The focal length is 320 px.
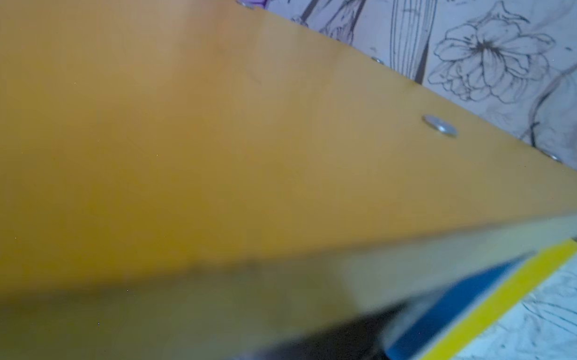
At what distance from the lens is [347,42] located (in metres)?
0.298

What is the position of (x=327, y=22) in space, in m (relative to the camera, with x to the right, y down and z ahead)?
(0.035, -0.144, 0.314)

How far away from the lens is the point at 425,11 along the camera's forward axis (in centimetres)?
25.0

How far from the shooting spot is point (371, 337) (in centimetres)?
8.6

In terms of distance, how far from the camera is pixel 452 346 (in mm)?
225

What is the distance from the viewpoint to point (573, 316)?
0.194m

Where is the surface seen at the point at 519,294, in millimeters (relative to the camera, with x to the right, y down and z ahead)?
(126, 60, 202)

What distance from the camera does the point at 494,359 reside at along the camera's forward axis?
0.218 meters

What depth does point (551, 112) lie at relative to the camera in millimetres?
201

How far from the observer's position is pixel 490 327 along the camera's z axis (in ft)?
0.718

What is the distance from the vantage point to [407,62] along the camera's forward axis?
25.8 centimetres
